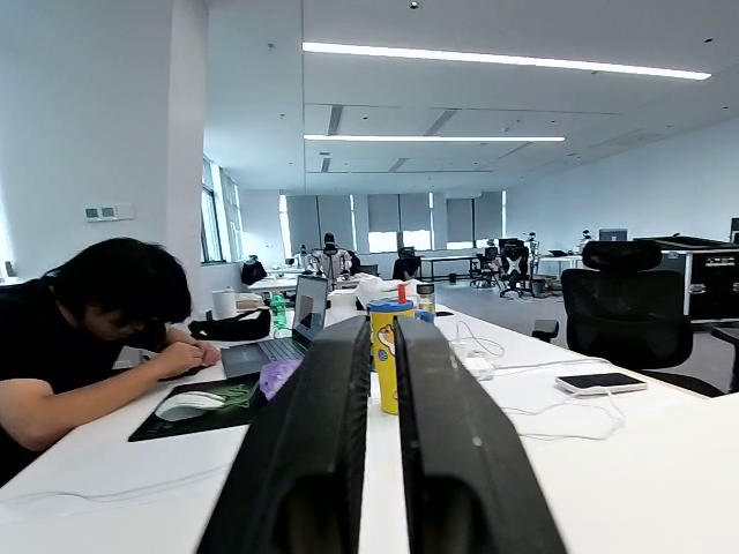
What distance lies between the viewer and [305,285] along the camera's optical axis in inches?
45.66

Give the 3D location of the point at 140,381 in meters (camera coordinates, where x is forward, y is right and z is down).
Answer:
(0.793, -0.535, 0.181)

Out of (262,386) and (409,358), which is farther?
(262,386)

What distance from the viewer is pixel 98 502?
45.0cm

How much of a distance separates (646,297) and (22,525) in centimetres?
194.1

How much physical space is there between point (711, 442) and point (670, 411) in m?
0.102

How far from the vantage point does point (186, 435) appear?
62.0cm

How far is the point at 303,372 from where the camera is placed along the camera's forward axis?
0.228ft

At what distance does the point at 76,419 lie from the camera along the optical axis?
0.684m

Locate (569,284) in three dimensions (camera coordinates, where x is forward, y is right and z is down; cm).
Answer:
(164.7, 90.8, -8.0)

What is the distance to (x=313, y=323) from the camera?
1061 mm

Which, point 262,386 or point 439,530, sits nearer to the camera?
point 439,530

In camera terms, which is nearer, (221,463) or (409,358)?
(409,358)

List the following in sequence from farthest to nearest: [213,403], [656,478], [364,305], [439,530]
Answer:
[364,305], [213,403], [656,478], [439,530]

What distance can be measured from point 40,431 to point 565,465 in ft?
2.956

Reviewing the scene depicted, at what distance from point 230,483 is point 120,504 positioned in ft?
1.801

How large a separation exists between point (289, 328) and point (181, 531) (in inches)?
41.10

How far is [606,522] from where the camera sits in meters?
0.374

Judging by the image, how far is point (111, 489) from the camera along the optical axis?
0.476 metres

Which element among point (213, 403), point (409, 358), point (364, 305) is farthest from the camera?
point (364, 305)

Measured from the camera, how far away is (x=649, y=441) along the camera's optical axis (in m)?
0.515

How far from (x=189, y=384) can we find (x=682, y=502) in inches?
36.96

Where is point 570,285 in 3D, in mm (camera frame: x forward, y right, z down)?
(1642, 910, -74)
